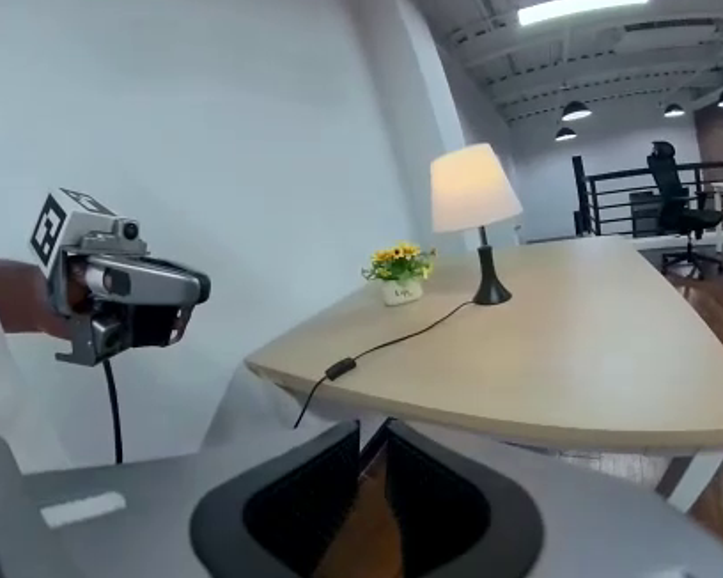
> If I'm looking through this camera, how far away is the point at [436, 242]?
approx. 1531 millimetres
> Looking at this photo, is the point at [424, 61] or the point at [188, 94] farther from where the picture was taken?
the point at [424, 61]
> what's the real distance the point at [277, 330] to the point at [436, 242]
approx. 1088 millimetres
